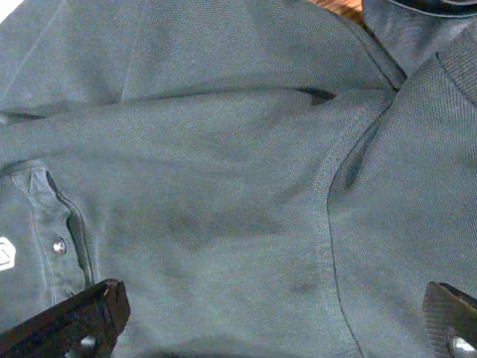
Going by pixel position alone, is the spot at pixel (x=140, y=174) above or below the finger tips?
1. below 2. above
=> 2. above
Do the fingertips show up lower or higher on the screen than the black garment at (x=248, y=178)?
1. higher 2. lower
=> 2. lower
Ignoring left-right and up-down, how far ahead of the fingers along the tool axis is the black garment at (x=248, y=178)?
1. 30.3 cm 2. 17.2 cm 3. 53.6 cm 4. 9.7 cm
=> 4. 9.7 cm
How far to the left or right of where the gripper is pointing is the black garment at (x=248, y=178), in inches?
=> left by 0.6 in
